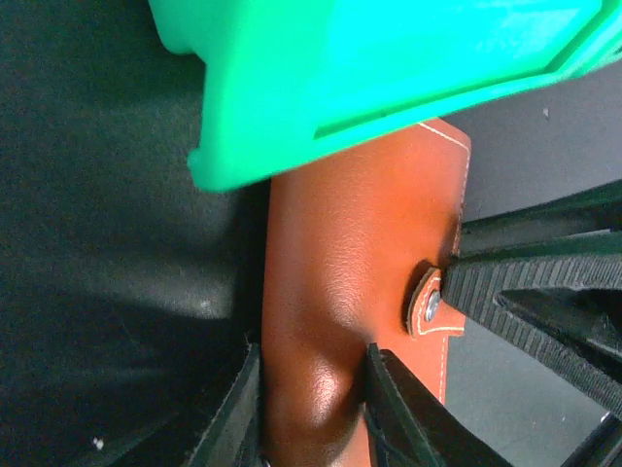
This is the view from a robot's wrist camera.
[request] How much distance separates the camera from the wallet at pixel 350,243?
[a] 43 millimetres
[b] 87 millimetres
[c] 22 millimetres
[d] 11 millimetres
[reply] b
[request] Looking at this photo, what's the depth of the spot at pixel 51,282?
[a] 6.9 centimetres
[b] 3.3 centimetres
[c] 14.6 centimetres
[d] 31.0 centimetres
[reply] a
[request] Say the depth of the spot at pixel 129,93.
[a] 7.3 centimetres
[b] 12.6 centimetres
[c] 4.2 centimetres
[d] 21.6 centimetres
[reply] a
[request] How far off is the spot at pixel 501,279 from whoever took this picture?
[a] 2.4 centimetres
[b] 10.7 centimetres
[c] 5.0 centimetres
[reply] b
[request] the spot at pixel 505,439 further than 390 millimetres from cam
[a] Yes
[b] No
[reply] b
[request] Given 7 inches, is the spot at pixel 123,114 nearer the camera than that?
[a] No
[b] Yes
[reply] b
